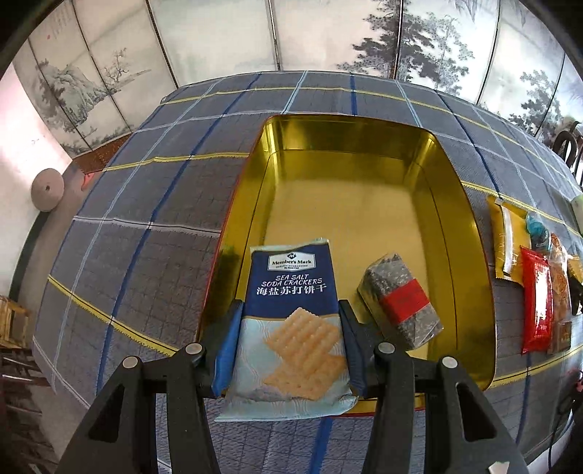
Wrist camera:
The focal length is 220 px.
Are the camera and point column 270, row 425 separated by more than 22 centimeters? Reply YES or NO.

NO.

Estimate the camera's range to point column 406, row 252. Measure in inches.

Estimated at 6.6 inches.

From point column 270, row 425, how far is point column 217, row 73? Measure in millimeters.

My estimate is 1125 millimeters.

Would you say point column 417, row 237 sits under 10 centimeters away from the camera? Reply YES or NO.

NO.

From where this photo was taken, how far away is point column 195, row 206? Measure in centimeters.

That's 21.0 centimeters.

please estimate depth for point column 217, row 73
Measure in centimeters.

About 73.1 centimeters from the camera.

